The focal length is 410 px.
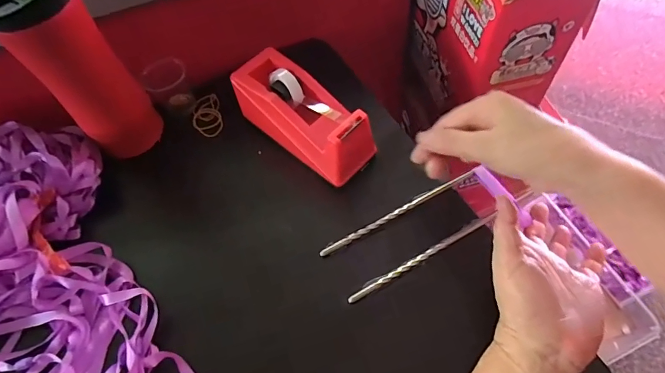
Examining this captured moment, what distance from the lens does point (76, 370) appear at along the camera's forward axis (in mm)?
334

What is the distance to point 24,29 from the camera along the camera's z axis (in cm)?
31.3

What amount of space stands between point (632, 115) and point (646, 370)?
2.856ft

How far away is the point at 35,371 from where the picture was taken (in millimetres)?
339

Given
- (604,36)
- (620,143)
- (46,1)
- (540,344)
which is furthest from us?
(604,36)

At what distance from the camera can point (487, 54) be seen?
425 mm

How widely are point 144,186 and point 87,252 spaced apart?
0.424 feet

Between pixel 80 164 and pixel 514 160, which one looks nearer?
pixel 514 160

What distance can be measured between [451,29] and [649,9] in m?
1.954

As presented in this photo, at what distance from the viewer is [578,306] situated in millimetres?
297

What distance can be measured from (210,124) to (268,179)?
0.112 meters

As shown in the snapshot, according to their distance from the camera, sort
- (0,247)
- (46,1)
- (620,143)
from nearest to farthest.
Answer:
1. (46,1)
2. (0,247)
3. (620,143)

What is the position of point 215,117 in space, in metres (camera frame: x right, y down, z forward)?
(-0.138, -0.081, 0.478)

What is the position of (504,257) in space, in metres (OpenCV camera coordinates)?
(0.128, 0.053, 0.301)

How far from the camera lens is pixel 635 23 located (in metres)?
1.721

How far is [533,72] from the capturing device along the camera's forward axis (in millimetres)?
457

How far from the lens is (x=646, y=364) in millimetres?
997

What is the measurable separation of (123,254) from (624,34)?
1.994 meters

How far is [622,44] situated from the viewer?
1.601 meters

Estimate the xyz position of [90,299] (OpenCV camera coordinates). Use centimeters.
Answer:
(-21.8, 10.2, 36.5)

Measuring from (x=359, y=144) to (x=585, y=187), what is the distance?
187 mm

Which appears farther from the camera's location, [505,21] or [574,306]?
[505,21]

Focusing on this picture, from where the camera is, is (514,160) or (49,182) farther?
(49,182)
